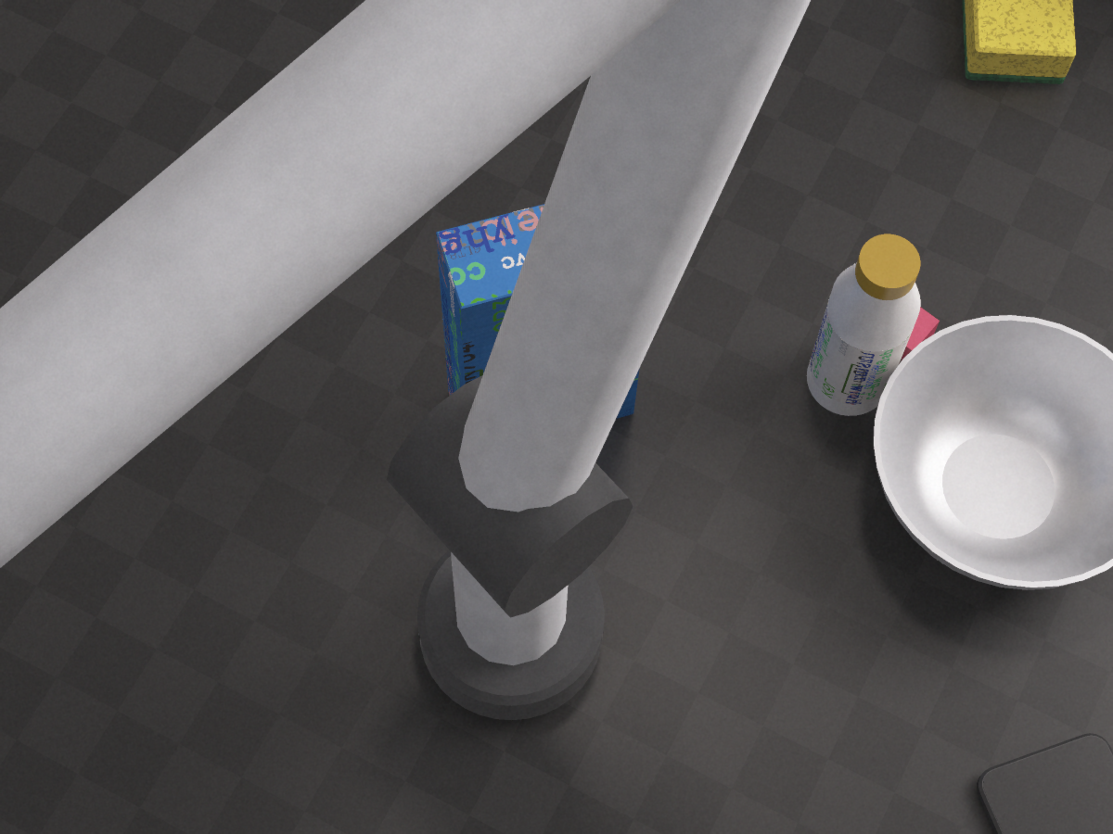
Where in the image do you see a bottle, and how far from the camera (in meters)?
(865, 326), 1.001 meters

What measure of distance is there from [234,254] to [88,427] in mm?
62

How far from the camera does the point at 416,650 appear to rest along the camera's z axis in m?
1.035

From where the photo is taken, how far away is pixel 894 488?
1044mm

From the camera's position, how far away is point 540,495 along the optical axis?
81.0 centimetres

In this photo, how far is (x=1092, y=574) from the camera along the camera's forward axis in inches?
39.25

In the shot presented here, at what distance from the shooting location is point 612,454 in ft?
3.546

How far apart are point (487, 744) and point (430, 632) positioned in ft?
0.216

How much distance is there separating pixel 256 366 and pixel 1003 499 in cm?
41.0

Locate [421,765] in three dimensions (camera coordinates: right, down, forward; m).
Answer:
(-0.068, 0.176, 1.011)

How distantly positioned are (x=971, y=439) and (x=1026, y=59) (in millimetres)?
236

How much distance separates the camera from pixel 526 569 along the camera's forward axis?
81.5cm

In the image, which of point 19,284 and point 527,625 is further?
point 19,284

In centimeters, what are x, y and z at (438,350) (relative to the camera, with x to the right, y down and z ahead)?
(-6.5, -3.7, 110.4)

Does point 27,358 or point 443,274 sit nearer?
point 27,358

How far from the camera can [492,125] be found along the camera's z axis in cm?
54.5

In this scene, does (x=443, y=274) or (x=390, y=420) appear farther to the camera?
(x=390, y=420)

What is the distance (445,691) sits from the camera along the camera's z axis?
1018 millimetres
